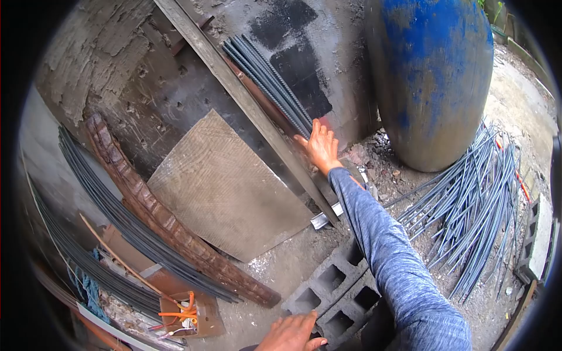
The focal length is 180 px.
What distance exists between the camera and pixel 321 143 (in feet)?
1.601

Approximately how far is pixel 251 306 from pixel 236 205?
1.611 feet

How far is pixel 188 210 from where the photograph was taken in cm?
57.7

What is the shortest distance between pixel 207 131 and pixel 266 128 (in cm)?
18.8

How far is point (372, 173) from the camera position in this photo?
0.795 meters

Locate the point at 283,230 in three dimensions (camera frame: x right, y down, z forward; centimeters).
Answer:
(-2.9, 22.6, 73.0)

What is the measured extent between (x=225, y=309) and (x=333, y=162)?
847mm

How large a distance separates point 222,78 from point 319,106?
42.8 centimetres

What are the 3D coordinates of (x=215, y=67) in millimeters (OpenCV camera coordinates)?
(-155, -224, 299)

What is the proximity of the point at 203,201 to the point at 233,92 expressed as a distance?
40.1 cm

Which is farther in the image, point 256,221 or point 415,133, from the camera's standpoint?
point 256,221

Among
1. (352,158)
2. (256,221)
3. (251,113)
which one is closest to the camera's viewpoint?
(251,113)

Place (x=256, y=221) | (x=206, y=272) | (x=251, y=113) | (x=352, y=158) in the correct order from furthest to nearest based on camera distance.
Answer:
(x=352, y=158) → (x=256, y=221) → (x=206, y=272) → (x=251, y=113)

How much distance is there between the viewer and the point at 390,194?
0.706 m

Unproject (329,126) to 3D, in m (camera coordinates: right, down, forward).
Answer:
(0.165, -0.213, 0.737)

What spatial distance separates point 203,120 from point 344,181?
41.0 centimetres

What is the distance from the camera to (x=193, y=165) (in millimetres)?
506

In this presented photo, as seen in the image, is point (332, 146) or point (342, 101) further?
point (342, 101)

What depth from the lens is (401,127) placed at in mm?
533

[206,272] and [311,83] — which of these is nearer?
[206,272]

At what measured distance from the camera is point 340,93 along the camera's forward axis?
0.641m

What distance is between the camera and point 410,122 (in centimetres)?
46.9

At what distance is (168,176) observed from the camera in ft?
1.615
